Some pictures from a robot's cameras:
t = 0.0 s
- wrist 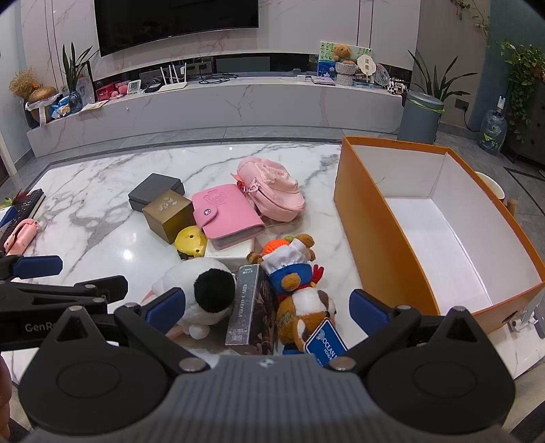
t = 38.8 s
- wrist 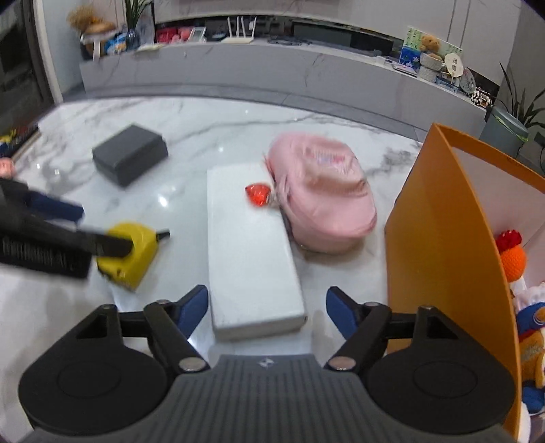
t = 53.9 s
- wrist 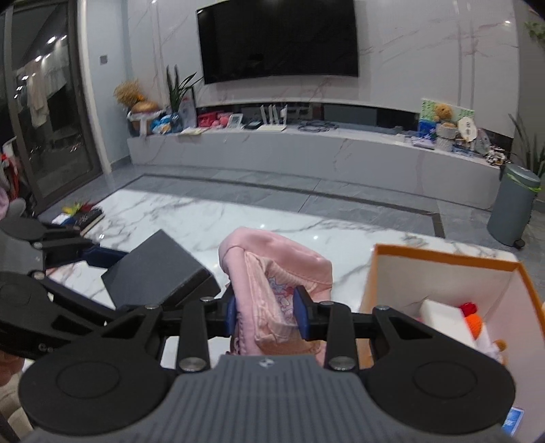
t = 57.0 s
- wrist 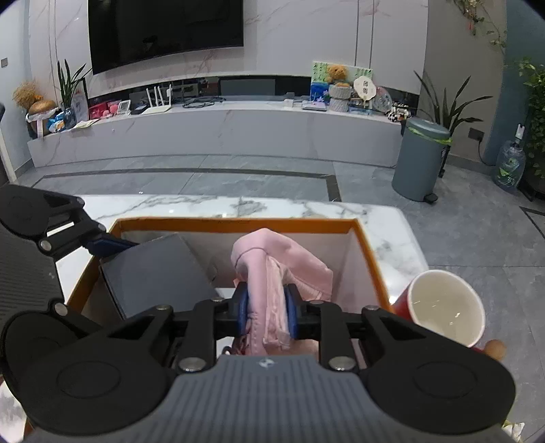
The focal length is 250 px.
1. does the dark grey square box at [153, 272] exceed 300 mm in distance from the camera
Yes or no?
No
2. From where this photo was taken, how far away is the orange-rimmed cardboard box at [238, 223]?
Approximately 199 mm
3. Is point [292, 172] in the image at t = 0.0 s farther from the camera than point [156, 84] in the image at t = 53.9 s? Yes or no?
No
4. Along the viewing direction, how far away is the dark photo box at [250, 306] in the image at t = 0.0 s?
Approximately 213 mm
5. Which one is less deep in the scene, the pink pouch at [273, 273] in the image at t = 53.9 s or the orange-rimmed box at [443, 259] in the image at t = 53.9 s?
The pink pouch
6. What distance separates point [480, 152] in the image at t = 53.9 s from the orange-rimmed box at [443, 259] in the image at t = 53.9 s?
Approximately 1550 mm
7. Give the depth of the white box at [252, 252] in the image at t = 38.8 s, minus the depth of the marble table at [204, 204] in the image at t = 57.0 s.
-247 mm
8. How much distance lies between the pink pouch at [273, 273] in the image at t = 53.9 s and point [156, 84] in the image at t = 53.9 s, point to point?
Approximately 2601 mm
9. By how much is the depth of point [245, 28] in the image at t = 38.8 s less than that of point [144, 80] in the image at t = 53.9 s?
778 mm
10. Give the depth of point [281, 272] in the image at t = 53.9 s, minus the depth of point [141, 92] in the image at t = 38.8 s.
-1315 mm
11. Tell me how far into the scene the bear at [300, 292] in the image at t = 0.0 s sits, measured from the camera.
Approximately 215 mm
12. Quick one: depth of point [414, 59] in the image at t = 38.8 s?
Approximately 1094 mm
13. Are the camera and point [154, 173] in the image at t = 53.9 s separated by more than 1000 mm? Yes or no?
Yes
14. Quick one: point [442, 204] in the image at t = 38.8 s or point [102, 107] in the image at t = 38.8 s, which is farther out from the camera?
Point [102, 107] in the image at t = 38.8 s
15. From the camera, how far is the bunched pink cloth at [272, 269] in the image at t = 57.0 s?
Approximately 124 mm
